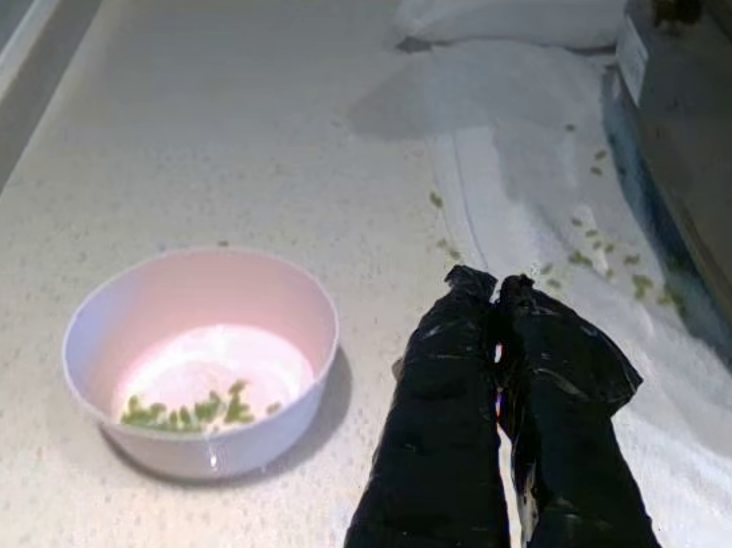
From the image, the width of the bowl seen at x=204, y=335 is estimated at 118 millimeters.
The estimated depth of the bowl seen at x=204, y=335 from the camera is 432 millimeters.
